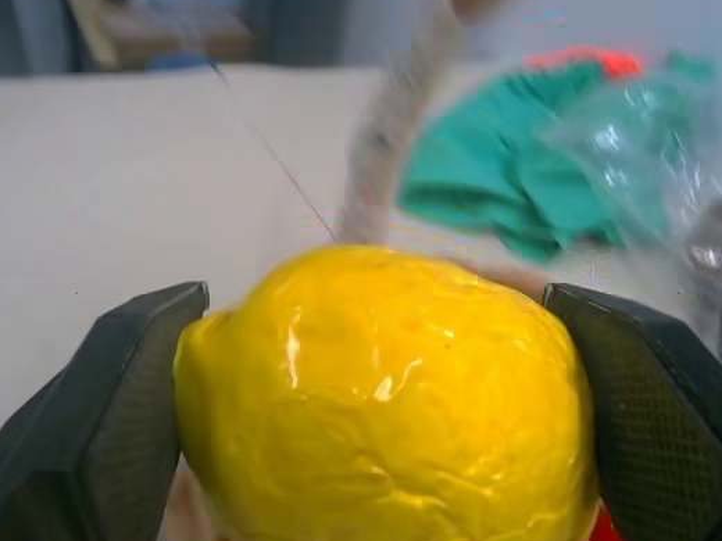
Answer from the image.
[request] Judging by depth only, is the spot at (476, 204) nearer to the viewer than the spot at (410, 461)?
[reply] no
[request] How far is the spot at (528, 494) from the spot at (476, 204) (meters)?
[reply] 0.432 m
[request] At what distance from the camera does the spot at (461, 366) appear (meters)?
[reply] 0.069 m
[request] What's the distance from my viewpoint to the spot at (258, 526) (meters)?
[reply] 0.069 m
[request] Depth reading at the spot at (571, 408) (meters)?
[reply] 0.075 m
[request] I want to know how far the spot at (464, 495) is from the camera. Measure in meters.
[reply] 0.065 m
